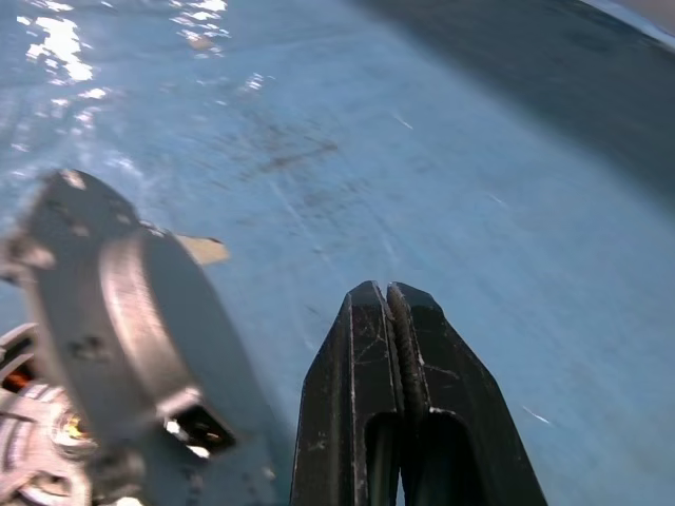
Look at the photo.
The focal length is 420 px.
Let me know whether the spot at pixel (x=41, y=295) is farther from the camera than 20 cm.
Nope
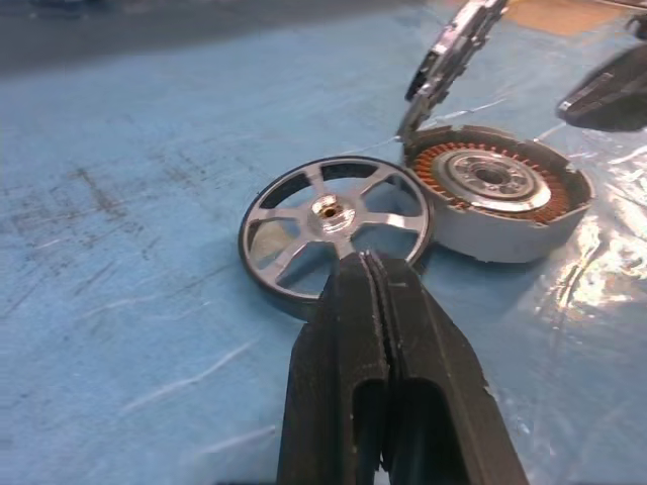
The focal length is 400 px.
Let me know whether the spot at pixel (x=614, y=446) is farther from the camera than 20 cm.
Nope
